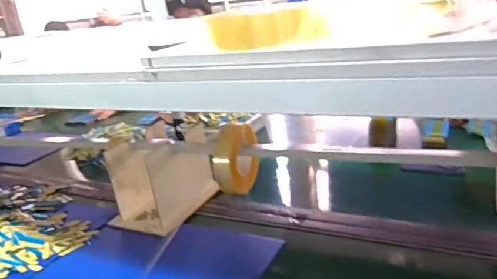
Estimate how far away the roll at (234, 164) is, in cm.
109.5
